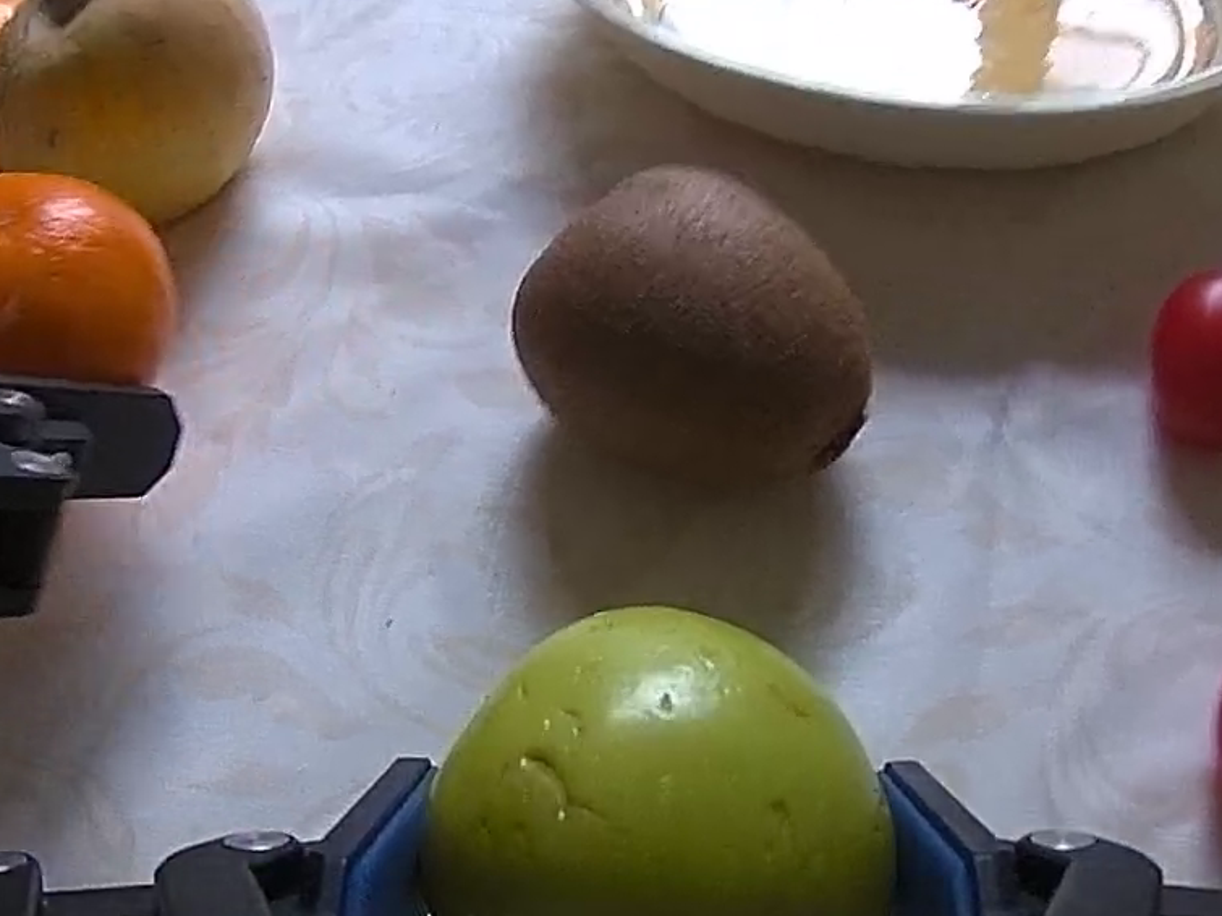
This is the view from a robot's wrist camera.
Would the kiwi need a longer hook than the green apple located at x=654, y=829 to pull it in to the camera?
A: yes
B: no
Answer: A
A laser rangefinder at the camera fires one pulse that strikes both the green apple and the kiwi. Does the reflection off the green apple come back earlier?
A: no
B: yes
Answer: B
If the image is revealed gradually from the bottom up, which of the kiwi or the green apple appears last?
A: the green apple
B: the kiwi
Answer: B
